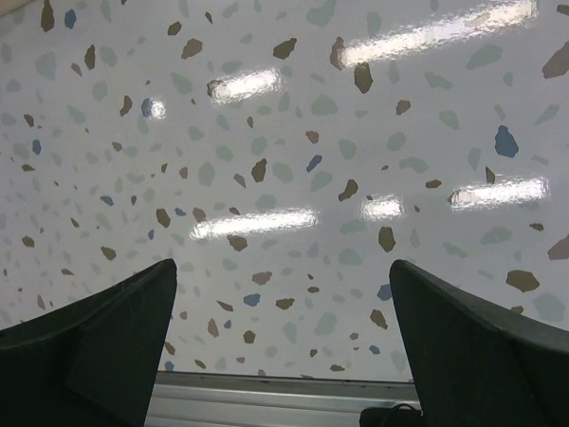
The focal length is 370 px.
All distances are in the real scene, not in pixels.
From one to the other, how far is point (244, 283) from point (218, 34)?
0.207 m

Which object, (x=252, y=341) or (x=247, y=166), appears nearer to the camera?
(x=247, y=166)

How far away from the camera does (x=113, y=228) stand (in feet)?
1.229

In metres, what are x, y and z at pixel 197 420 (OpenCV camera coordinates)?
(-0.099, 0.236, 0.416)

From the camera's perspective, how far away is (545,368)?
0.060 metres

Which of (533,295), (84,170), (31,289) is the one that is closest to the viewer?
(533,295)

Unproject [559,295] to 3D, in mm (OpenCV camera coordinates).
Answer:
(194, 58, 257)

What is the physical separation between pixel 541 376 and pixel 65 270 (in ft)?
1.511

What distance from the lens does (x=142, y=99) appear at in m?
0.321

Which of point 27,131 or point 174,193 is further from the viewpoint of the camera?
point 27,131

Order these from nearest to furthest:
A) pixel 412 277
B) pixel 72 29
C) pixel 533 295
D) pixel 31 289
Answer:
1. pixel 412 277
2. pixel 533 295
3. pixel 72 29
4. pixel 31 289

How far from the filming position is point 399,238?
28.3 centimetres

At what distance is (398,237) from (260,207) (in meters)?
0.114

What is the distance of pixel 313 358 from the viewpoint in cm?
34.0

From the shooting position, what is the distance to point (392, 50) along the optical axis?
9.80 inches

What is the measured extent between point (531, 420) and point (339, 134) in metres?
0.231

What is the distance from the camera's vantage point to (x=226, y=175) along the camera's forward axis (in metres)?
0.316

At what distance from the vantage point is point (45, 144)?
372 mm

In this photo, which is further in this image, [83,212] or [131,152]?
[83,212]

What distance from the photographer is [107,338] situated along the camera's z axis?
9.2cm

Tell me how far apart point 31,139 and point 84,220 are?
9.6 centimetres

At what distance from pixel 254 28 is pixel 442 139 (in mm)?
155

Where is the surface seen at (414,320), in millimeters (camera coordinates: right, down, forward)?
(43, 35, 121)
